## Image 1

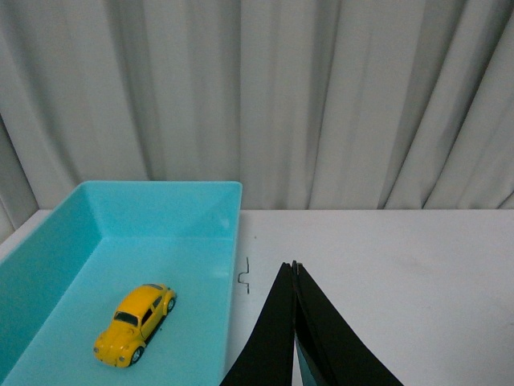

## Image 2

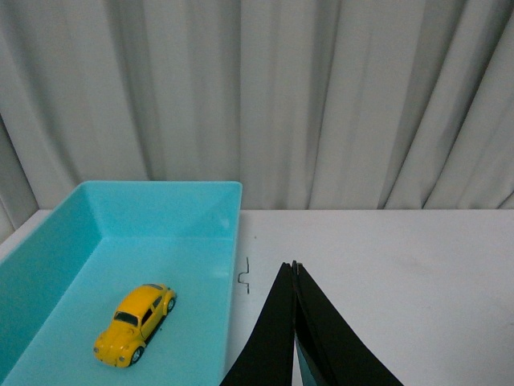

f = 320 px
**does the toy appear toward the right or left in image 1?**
Left

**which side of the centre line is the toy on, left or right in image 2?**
Left

